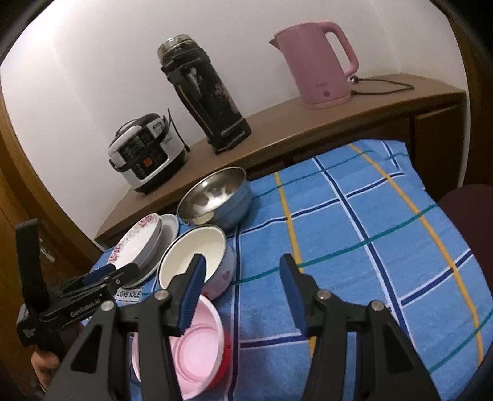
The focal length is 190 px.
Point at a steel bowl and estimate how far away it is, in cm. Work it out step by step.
Pixel: (223, 206)
Endpoints: (186, 224), (248, 182)
Span in the image = sqrt((248 - 186)^2 + (224 - 182)^2) = 75 px
Real span ≈ 10.7 cm
Distance = focal length * real span / span in the image = 190 * 10.7 / 75 = 27.1 cm
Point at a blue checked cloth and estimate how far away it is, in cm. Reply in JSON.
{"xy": [365, 247], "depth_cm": 16.4}
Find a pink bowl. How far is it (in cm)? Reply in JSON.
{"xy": [201, 353], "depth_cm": 15.9}
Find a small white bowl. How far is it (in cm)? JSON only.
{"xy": [206, 240], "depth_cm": 25.5}
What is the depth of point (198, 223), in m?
0.256
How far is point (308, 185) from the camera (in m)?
0.276
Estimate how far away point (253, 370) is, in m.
0.126
